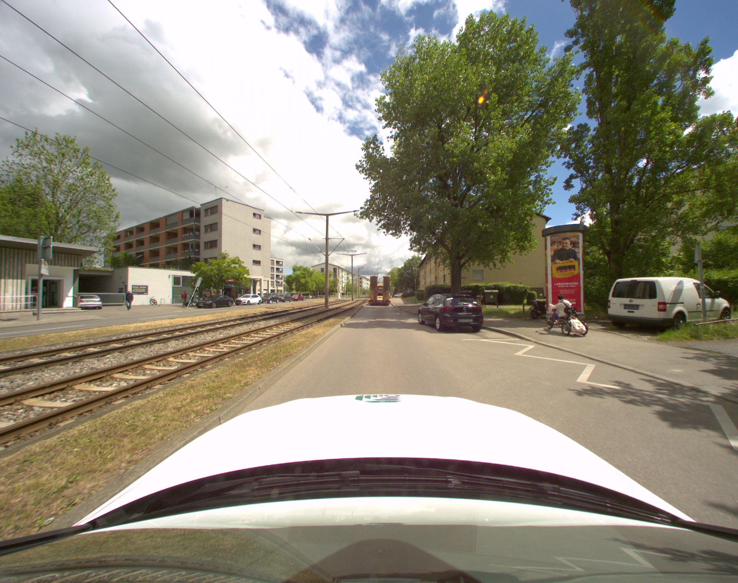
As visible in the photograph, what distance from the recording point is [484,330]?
1055cm

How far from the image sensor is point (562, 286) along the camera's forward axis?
1187cm

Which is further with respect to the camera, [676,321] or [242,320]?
[242,320]

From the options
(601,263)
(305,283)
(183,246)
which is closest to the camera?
(601,263)

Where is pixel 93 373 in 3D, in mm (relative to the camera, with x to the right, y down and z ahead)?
(-5435, 1601, 5347)

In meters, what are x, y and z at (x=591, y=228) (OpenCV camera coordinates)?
(11.01, -3.08, 14.01)

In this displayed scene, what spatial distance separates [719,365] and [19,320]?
3004 centimetres

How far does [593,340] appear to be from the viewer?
8.04 meters

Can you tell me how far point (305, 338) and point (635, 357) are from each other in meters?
8.39

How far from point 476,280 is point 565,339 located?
26.3m

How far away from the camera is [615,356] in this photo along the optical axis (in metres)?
6.26

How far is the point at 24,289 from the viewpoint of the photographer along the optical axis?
18848 mm

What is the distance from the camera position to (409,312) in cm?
2126

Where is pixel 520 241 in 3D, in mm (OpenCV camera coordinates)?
(10289, -3368, 19382)

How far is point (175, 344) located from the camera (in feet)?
29.9

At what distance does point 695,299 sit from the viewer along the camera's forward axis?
9121 millimetres

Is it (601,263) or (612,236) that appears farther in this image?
(601,263)

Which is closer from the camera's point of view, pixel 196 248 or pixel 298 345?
pixel 298 345

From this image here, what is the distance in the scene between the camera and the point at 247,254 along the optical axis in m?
47.6

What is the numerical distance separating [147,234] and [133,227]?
749 cm

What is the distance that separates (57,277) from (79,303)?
15.0 feet

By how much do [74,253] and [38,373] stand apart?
2209 cm

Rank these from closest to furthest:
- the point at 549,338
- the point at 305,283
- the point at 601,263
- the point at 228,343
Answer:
the point at 549,338
the point at 228,343
the point at 601,263
the point at 305,283
